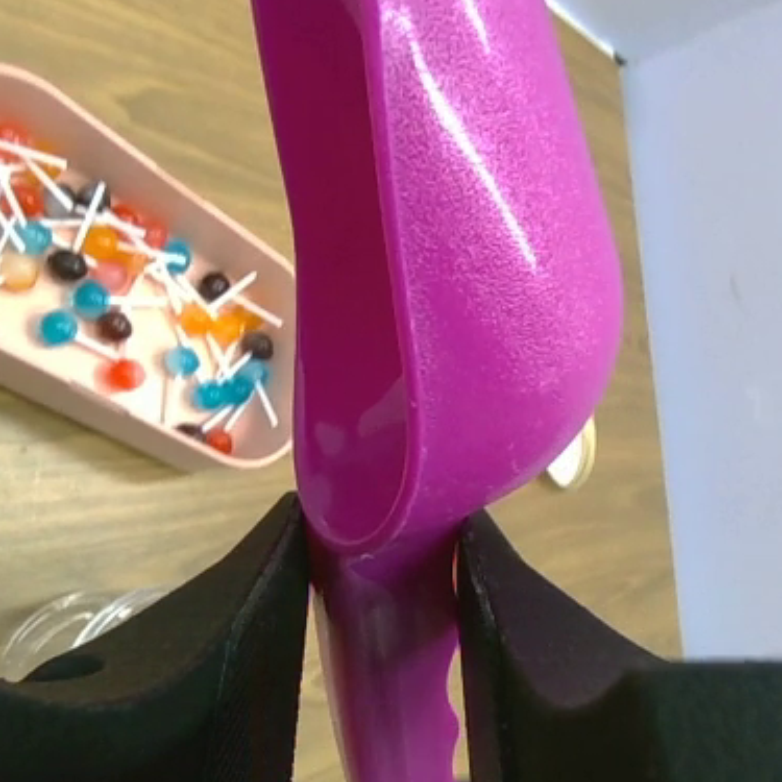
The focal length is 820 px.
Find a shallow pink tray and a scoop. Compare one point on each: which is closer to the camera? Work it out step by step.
Shallow pink tray: pixel (57, 378), depth: about 28.9 cm
Scoop: pixel (459, 263), depth: about 9.7 cm
Depths: 9.7 < 28.9
Answer: scoop
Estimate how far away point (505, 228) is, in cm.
9.7
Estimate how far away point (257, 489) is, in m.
0.40
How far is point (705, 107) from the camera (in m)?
0.81
